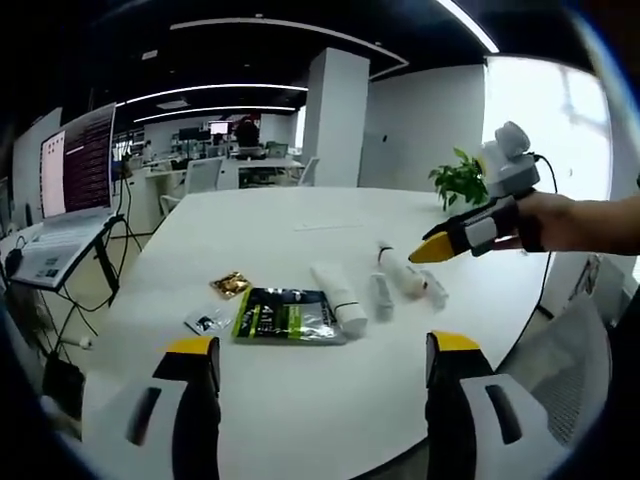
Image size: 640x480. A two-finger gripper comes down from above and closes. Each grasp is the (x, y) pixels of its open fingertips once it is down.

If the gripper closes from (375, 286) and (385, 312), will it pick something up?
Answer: No

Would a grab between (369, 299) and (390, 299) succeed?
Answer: Yes

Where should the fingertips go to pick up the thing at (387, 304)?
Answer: [[360, 296], [399, 301]]

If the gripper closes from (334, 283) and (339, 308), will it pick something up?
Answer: No

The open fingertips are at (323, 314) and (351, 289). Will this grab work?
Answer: Yes

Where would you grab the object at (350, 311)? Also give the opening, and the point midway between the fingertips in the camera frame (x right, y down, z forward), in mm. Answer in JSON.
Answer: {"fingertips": [[319, 317], [364, 306]], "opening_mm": 80, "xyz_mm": [30, 113, 320]}

